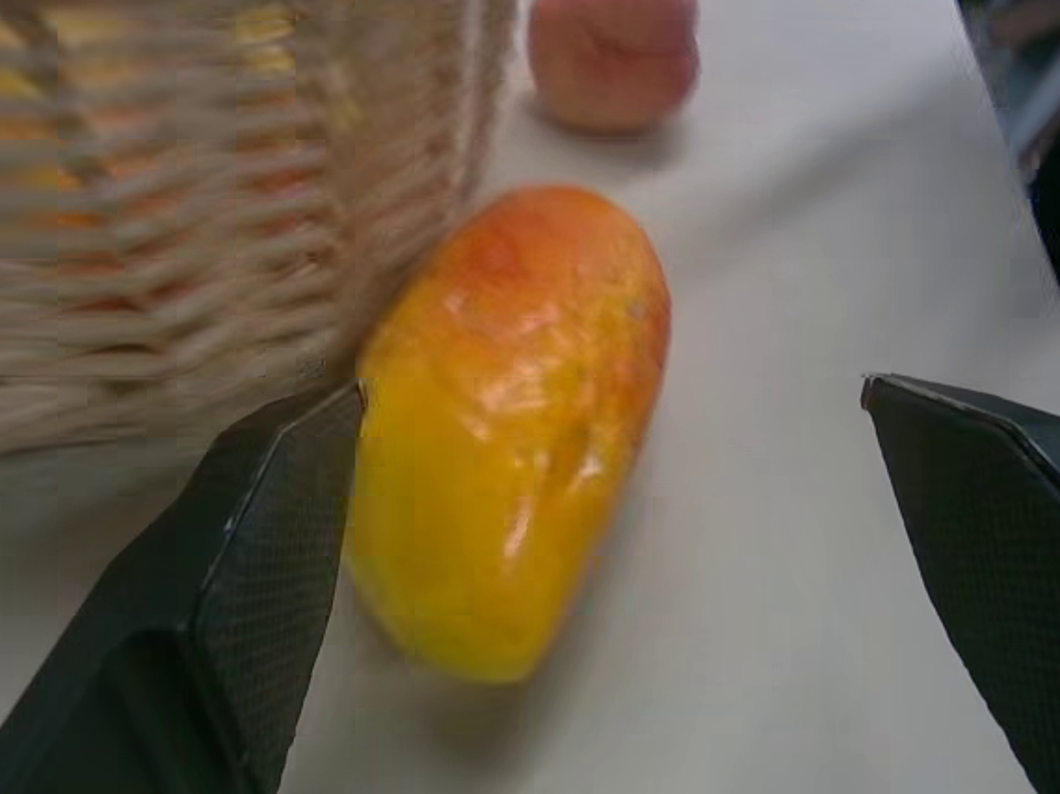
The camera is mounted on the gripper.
Prompt: Cropping in from just one edge, from which edge, bottom or top, would the mango @ (510, 374) survive longer than the peach @ (614, 51)?
A: top
B: bottom
Response: A

Prompt: Would the peach @ (614, 51) need a longer hook than the mango @ (510, 374) to pull it in to the camera?
A: yes
B: no
Response: A

